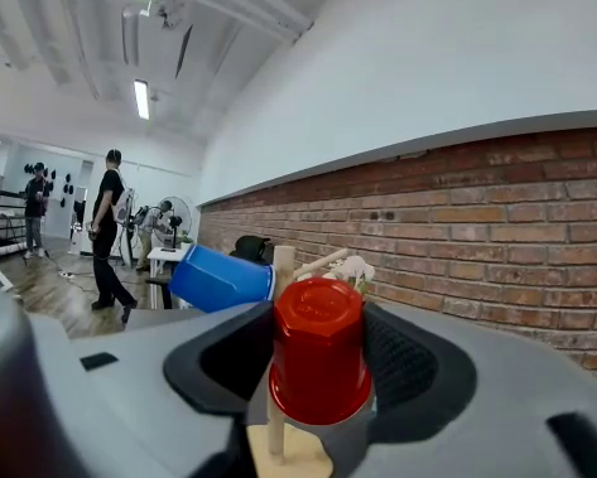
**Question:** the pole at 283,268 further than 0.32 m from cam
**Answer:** no

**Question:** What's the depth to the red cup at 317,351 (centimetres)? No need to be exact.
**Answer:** That's 10 cm.

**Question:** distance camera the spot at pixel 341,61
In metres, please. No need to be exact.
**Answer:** 0.73 m, roughly.

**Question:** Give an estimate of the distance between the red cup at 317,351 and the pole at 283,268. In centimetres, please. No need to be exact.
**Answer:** 10 cm or so.

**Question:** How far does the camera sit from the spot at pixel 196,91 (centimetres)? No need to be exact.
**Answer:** About 246 cm.

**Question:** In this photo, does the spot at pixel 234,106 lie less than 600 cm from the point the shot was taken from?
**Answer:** yes

